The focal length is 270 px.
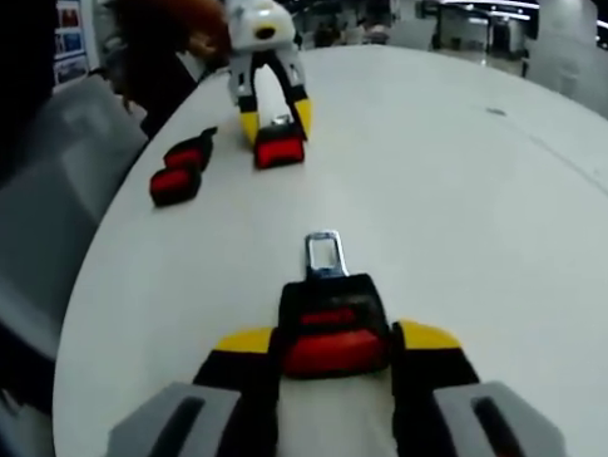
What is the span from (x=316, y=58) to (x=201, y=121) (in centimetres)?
77.4

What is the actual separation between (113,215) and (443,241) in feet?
1.094

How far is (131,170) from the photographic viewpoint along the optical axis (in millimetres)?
366

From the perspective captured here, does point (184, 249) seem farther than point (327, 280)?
Yes

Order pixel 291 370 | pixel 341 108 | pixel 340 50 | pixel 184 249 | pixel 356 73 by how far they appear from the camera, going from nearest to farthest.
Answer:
pixel 291 370
pixel 184 249
pixel 341 108
pixel 356 73
pixel 340 50

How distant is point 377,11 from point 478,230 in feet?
21.025

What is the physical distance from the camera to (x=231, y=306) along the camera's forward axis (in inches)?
5.98

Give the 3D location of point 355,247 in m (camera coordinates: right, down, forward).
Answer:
(0.034, 0.013, 0.173)

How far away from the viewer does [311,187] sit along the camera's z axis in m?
0.231

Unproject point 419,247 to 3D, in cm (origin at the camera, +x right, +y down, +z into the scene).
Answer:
(7.6, 1.4, 16.4)

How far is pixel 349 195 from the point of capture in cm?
21.6

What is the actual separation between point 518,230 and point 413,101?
0.326 m

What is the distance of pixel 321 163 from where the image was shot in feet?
0.857

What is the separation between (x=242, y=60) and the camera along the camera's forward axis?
26.4cm

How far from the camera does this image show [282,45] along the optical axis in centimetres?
26.1

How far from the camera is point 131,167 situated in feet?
1.209

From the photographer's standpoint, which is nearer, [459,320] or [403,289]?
[459,320]

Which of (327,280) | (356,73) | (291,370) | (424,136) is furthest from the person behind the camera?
(356,73)

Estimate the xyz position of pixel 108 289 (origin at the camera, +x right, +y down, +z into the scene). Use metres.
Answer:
(-0.162, 0.052, 0.171)

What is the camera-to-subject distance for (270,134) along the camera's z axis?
26.0 cm

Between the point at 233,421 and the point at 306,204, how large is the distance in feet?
0.587

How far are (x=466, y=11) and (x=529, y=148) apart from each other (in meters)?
5.978

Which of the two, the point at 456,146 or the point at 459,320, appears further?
the point at 456,146
